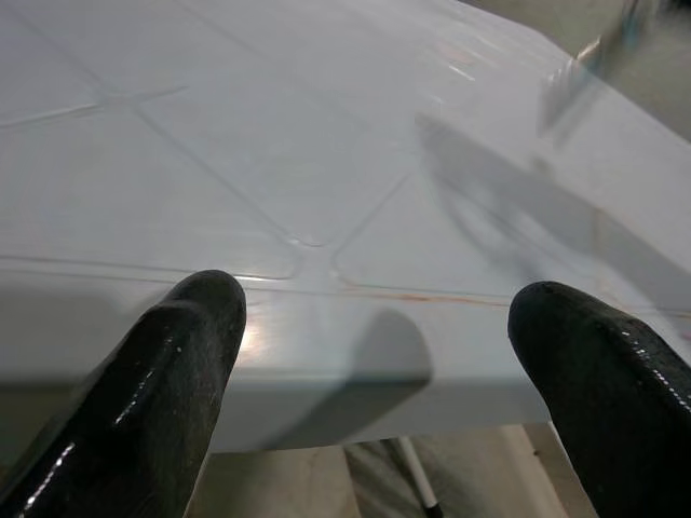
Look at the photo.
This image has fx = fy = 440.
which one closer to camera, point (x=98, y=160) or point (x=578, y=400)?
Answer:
point (x=578, y=400)
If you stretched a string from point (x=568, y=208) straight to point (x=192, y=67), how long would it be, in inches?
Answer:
9.6 inches
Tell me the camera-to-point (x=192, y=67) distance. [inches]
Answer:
9.4 inches
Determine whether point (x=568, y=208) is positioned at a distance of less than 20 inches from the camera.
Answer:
yes
